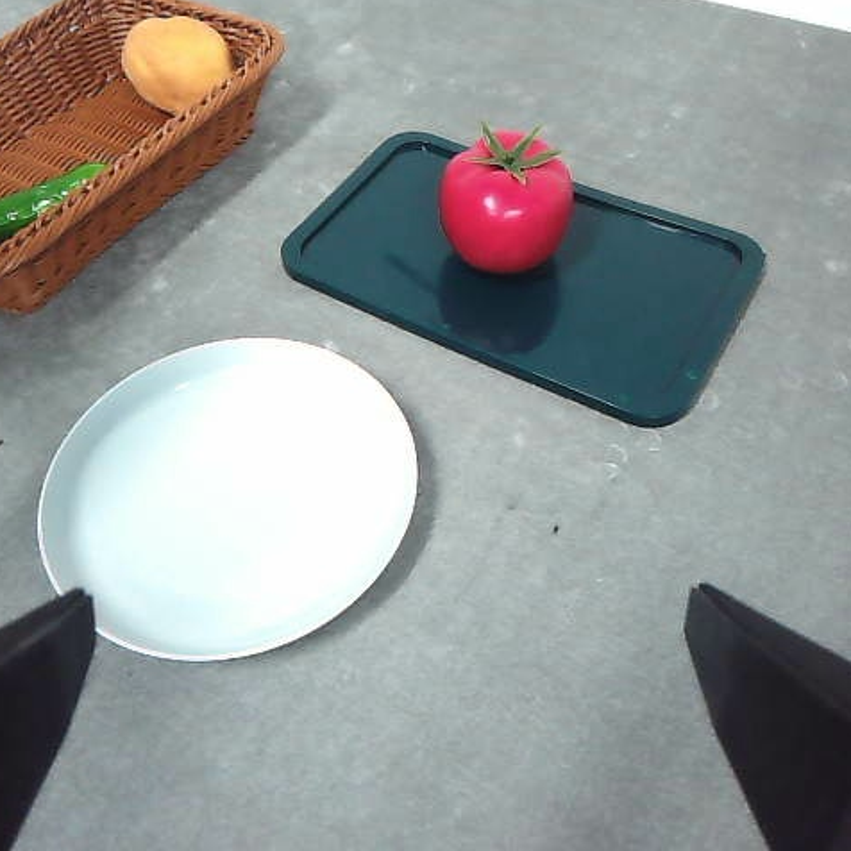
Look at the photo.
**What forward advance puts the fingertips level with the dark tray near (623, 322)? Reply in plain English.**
Looks like 0.350 meters.

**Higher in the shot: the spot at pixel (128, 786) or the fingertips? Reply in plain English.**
In the shot, the fingertips appear higher than the spot at pixel (128, 786).

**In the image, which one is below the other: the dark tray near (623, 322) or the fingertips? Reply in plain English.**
The fingertips appear below the dark tray near (623, 322) in the image.

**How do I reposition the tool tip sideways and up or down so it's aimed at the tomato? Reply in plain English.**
0.065 meters to the right and 0.030 meters up.

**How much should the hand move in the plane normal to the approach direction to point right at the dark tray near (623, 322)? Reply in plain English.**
To line the gripper up with the dark tray near (623, 322) in its own frame, it should move 0.134 meters to the right and 0.044 meters down.

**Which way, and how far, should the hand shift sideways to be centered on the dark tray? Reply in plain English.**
About 0.134 meters to the right.

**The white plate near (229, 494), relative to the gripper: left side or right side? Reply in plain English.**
Hmm, left.

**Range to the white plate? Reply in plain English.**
0.408 meters or so.

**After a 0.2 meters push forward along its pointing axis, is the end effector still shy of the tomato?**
yes

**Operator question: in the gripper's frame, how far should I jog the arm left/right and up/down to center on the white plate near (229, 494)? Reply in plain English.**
You'd move 0.081 meters to the left and 0.111 meters down.

